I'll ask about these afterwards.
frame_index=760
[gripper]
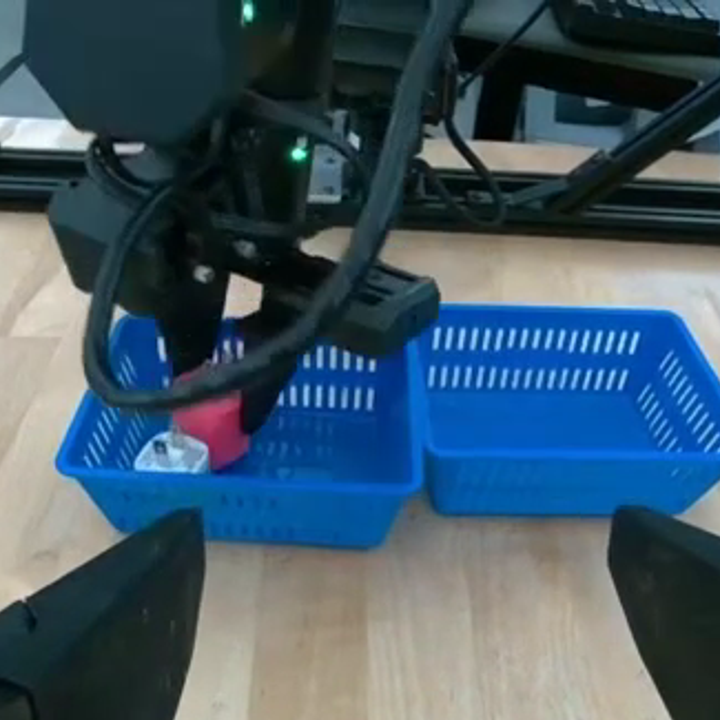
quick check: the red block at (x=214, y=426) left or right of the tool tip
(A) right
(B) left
B

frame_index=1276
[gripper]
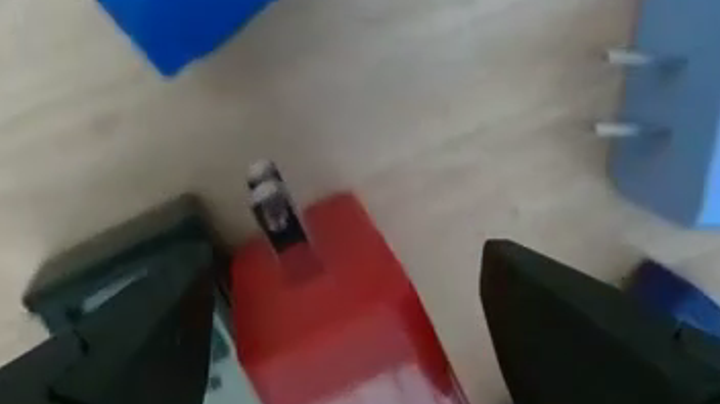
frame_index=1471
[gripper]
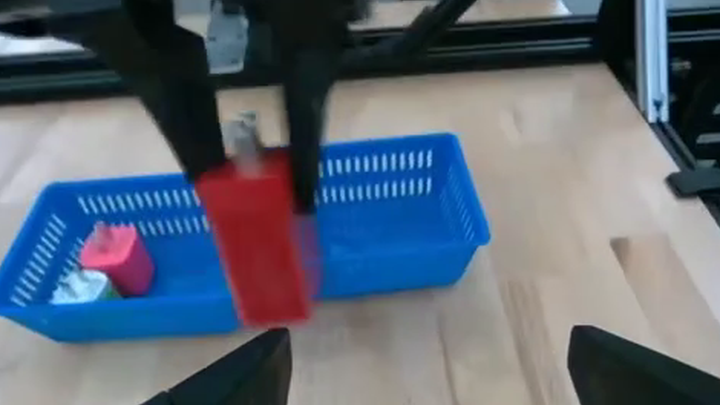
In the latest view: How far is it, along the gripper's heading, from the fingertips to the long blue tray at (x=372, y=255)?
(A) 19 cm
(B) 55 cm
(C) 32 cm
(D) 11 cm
A

